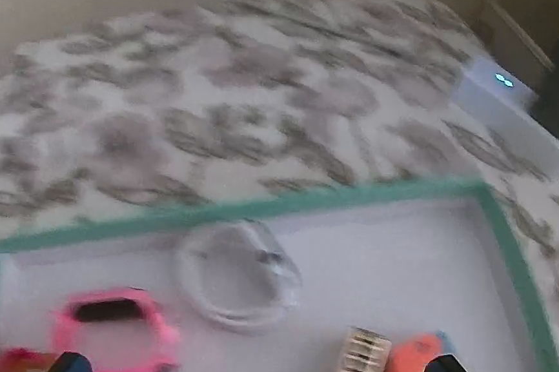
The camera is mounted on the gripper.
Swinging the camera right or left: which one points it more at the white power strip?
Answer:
Right.
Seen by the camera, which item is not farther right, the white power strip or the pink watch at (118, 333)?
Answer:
The pink watch.
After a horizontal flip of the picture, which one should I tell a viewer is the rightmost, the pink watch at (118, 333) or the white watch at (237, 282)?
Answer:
The pink watch.
